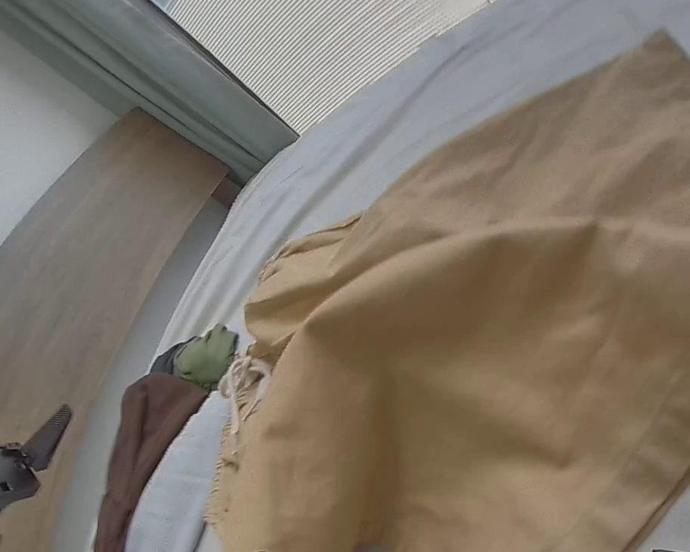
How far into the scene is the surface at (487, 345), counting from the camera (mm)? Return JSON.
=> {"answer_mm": 156}
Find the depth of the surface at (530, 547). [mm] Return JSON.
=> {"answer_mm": 115}
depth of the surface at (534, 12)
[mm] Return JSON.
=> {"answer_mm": 549}
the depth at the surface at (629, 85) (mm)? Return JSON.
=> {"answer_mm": 208}
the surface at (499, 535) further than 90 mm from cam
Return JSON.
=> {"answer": true}
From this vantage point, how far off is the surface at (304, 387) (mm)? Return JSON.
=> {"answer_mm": 166}
